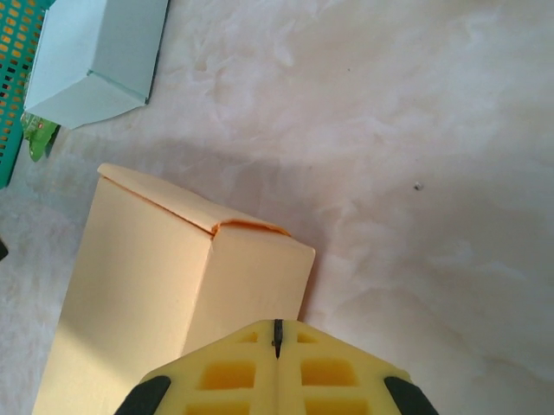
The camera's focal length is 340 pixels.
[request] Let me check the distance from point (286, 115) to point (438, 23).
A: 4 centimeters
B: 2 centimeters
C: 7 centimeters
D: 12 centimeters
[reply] C: 7 centimeters
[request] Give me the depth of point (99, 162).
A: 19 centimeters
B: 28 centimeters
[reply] B: 28 centimeters
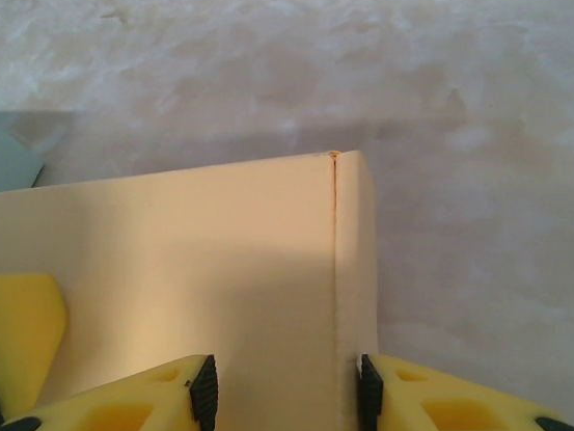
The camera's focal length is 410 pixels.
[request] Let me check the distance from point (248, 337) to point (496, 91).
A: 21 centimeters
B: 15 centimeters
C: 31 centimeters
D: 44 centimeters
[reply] B: 15 centimeters
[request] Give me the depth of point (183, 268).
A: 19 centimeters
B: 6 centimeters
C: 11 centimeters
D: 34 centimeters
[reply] C: 11 centimeters
